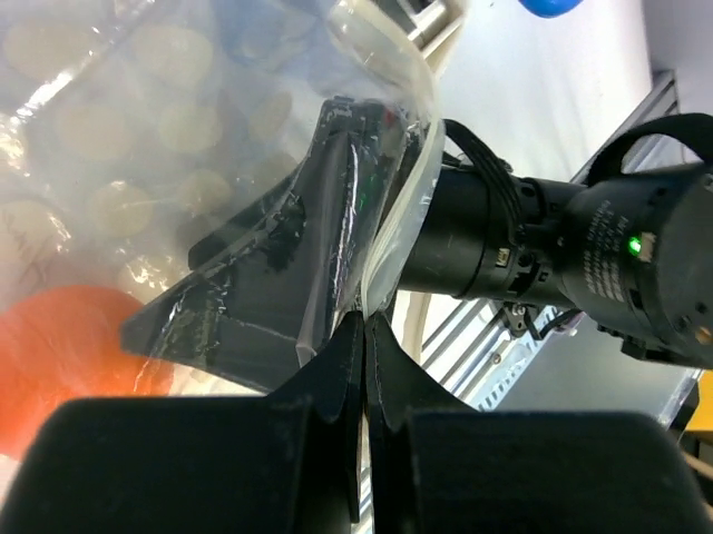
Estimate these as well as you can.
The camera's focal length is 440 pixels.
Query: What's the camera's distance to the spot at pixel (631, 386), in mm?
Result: Around 647 mm.
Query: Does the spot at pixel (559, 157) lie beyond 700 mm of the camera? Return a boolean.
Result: False
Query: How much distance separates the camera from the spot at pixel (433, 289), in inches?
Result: Depth: 7.4 in.
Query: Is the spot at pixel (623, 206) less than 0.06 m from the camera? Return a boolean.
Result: False
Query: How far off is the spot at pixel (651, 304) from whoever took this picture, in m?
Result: I'd estimate 0.114 m.
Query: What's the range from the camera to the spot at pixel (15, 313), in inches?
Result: The depth is 8.1 in.
